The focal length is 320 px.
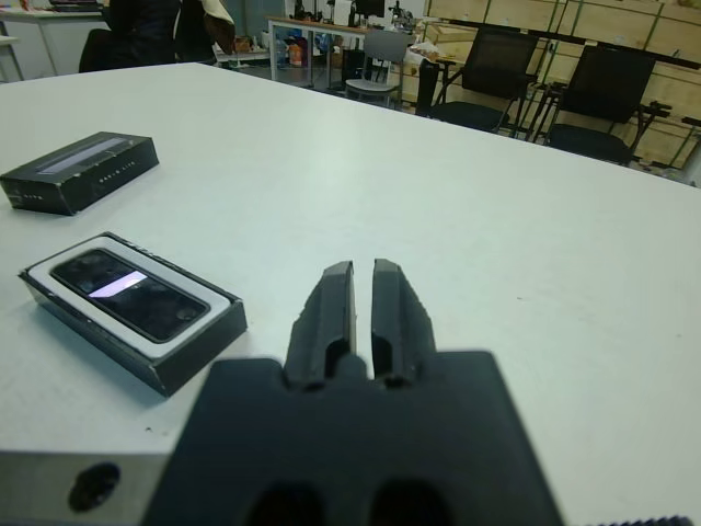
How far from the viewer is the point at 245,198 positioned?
0.288m

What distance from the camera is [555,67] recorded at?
2.189 m

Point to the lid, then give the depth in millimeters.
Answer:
[82, 169], 245 millimeters

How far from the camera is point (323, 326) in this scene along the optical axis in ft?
0.268

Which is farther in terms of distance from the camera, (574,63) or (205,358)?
(574,63)

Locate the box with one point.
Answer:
[165,355]

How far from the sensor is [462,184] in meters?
0.356

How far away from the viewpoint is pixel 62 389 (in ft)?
0.453

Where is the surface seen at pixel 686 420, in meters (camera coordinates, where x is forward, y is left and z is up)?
(0.157, -0.163, -0.070)

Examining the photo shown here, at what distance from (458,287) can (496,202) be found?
0.510 ft

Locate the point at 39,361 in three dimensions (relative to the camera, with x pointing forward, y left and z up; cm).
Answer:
(14.7, 14.9, -3.7)

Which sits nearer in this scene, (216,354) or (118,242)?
(216,354)

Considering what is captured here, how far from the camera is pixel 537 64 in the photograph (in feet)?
7.427

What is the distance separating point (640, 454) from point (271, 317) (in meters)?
0.189

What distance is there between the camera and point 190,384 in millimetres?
147

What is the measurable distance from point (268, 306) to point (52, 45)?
3248 millimetres

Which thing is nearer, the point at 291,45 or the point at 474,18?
the point at 474,18

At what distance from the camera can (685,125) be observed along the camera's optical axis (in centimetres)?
199.8

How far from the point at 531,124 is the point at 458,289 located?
8.518ft
